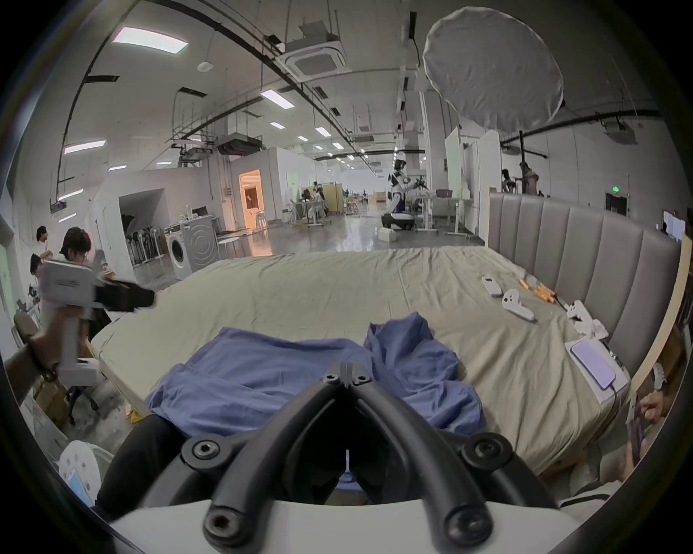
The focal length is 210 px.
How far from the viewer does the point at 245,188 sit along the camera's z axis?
22.754ft

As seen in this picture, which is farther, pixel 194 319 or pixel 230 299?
pixel 230 299

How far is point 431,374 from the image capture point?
0.337 m

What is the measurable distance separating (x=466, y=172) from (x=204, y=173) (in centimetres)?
869.9

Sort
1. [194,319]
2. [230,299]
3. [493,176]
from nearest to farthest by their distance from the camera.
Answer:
[194,319] → [230,299] → [493,176]

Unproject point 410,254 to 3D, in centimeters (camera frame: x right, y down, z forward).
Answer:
(34.0, -12.0, 106.1)

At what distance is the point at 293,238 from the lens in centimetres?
457.1

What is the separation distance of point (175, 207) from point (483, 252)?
329.00 inches

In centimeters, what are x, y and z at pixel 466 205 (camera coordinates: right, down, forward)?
(247.0, -149.4, 361.5)

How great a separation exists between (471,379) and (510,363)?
0.369ft

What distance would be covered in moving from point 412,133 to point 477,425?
8199mm

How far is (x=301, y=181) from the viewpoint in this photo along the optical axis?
726.1 centimetres

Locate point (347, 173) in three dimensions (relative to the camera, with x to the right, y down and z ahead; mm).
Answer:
(9, -3812, 6934)

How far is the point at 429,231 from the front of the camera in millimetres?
3906

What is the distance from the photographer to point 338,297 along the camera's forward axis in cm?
69.9

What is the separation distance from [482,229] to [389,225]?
188.6cm

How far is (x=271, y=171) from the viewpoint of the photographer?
21.106 ft

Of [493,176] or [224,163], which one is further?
[224,163]

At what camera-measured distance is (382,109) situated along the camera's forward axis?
19.622ft

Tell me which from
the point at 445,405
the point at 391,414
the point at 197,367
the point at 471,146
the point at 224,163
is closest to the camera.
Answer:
the point at 391,414

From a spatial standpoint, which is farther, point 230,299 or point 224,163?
point 224,163

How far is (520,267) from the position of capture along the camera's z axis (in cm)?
72.8

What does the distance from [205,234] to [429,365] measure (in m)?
3.123
